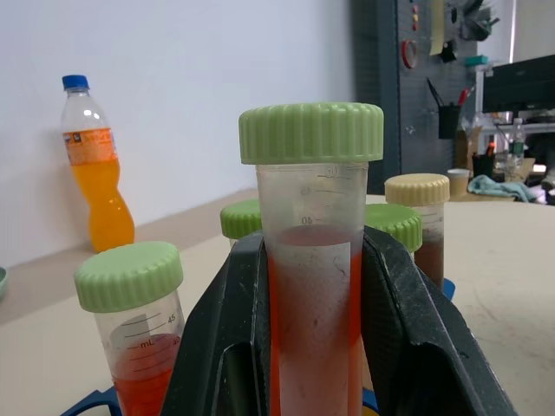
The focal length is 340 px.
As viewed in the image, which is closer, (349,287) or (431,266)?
(349,287)

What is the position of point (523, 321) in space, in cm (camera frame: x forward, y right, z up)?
(25.2, 18.2, -8.4)

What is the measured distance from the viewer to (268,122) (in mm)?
69

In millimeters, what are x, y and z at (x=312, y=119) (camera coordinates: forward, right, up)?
(67, 7, 18)

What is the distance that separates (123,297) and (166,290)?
1.5cm

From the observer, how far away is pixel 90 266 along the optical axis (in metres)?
0.124

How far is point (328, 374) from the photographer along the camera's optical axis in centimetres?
8.3

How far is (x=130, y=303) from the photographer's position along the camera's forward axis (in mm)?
117

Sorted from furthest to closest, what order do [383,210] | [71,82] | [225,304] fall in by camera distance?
1. [71,82]
2. [383,210]
3. [225,304]

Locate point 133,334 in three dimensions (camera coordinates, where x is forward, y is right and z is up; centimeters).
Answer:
(12.4, -5.3, -4.6)

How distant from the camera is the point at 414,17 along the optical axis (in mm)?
1084

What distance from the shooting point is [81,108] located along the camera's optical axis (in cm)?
47.8

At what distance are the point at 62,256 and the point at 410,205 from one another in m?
0.531

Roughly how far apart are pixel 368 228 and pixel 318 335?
30mm

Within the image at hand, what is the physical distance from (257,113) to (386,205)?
9.3 cm

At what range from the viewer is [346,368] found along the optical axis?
0.277 ft

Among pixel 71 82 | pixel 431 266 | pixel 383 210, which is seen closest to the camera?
pixel 383 210

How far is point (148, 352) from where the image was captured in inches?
5.04

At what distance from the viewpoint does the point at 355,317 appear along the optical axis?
8.3 cm

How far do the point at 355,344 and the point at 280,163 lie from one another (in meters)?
0.049

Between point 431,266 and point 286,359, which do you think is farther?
point 431,266
